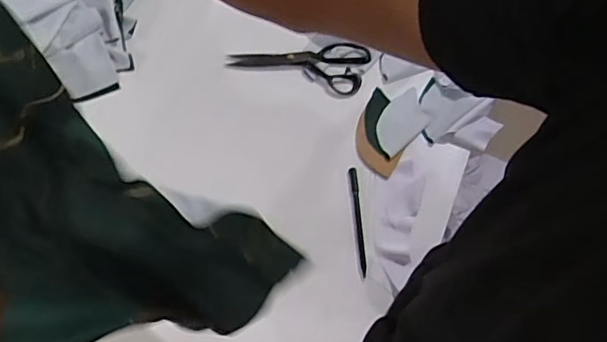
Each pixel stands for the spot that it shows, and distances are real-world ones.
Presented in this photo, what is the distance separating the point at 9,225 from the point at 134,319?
0.423ft

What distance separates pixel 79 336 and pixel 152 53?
1.745ft

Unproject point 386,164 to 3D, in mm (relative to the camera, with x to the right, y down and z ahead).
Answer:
(121, -10, 758)

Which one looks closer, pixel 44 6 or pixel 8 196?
pixel 8 196

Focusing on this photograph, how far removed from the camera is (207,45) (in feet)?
2.702

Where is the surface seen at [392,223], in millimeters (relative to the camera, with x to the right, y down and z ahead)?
(125, 73, 727)

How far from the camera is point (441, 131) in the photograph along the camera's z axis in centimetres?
77.9

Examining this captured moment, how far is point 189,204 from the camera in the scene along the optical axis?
521 millimetres

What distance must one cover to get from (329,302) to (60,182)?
367 mm

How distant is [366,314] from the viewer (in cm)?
67.3

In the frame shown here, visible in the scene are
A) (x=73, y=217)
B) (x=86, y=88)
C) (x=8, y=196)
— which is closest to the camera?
(x=8, y=196)

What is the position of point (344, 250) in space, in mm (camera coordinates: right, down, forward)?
(56, 108, 705)

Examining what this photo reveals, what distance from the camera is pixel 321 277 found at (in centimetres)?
68.6

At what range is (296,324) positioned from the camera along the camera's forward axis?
2.176ft

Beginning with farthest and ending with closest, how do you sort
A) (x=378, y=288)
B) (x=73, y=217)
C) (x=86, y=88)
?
(x=86, y=88), (x=378, y=288), (x=73, y=217)

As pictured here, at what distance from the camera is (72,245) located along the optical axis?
46.6cm

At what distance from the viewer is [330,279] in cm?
68.7

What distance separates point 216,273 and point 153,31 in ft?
1.523

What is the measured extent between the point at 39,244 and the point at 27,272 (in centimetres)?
2.7

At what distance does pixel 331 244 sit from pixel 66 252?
0.353 m

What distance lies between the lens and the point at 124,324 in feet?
1.478

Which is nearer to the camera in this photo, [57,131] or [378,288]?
[57,131]

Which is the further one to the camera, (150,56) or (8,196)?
(150,56)
